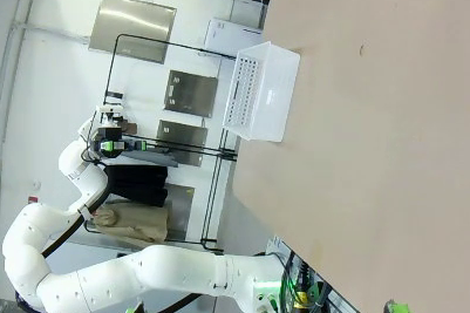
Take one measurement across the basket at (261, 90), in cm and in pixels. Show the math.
Actual size: about 19.8 cm
Edges: (251, 139), (271, 44)
Size in pixels = sqrt((271 - 251)^2 + (139 - 44)^2) = 97 px
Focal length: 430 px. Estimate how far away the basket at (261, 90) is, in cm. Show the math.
Distance from the camera = focal length * actual size / size in pixels = 430 * 19.8 / 97 = 87.8 cm
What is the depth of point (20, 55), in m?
3.460
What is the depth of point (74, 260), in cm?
381.0
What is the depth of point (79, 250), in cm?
380.4
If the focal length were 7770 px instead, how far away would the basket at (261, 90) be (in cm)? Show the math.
Distance from the camera = focal length * actual size / size in pixels = 7770 * 19.8 / 97 = 1586.0 cm
